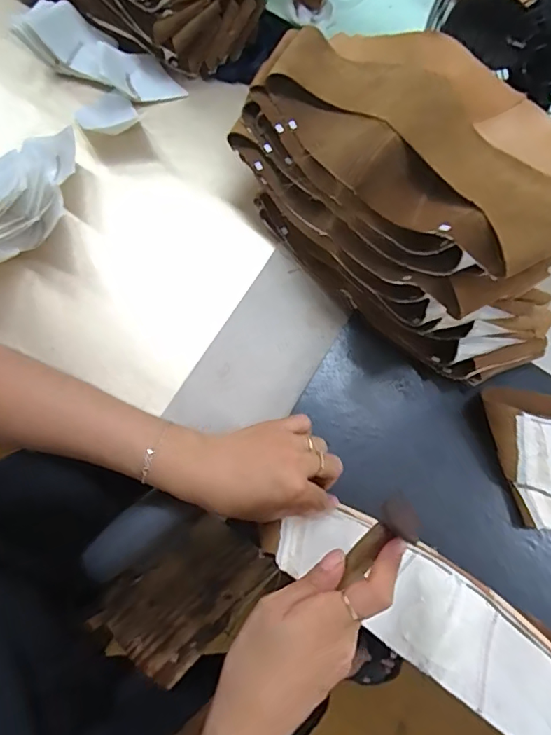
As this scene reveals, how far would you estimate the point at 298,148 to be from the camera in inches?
18.86

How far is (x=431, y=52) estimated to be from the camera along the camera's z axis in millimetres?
405

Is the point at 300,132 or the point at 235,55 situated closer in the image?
the point at 300,132

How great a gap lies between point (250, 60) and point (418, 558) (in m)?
0.59

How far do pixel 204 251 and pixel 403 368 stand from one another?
0.817 feet

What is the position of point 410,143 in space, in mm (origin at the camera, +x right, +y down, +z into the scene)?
(110, -184, 399)

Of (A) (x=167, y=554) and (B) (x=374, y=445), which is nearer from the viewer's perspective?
(B) (x=374, y=445)

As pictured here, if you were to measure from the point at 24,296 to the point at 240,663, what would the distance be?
0.39m

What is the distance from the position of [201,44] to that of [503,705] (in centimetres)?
72.0

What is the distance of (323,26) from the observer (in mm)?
605

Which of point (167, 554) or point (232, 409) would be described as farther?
point (167, 554)

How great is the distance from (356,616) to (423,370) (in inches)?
10.40

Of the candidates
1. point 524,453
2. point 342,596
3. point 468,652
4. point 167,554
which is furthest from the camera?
point 167,554

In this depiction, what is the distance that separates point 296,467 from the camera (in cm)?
39.5

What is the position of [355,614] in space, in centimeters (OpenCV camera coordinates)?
(4.8, 14.8, 32.4)

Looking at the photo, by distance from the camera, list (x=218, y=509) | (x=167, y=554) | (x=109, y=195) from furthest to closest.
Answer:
(x=167, y=554) > (x=109, y=195) > (x=218, y=509)

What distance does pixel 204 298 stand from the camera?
53.5cm

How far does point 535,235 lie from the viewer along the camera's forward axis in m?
0.35

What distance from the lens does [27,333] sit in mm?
490

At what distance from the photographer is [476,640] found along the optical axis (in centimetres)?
43.7

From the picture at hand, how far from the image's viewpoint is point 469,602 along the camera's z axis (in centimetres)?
44.1

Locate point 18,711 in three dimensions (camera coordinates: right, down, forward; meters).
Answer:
(-0.196, 0.259, 0.400)

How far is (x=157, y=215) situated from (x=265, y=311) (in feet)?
0.57
